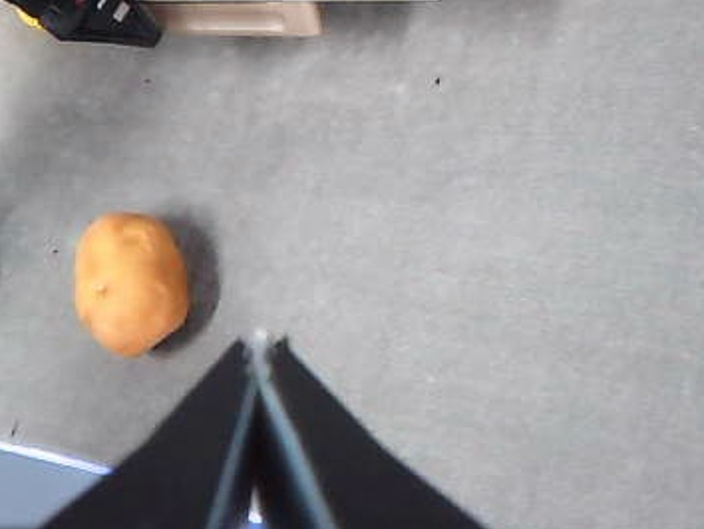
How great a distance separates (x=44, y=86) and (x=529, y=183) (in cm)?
38.2

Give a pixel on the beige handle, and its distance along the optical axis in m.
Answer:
(233, 16), 0.551 m

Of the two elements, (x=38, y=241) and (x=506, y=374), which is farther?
(x=38, y=241)

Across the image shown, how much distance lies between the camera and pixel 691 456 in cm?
40.6

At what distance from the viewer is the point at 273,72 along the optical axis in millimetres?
575

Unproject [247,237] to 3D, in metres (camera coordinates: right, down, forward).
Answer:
(-0.062, -0.016, 0.534)

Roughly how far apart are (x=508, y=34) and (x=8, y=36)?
1.352ft

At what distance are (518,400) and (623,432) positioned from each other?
0.05m

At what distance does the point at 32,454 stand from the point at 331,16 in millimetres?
331

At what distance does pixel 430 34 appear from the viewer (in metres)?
0.54

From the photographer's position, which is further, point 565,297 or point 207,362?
point 207,362

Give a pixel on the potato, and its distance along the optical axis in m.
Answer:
[134, 283], 0.487 m

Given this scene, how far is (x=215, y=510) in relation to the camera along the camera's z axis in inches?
3.41

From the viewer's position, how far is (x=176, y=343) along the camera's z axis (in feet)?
1.73

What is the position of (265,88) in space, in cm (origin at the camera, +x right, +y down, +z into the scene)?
(-5.6, -11.4, 57.2)

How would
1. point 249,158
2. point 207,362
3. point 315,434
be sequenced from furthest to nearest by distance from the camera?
point 249,158 > point 207,362 > point 315,434

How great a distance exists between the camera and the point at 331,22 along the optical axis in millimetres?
571

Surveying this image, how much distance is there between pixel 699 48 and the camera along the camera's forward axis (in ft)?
1.54

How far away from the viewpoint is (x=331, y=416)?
10.6 cm
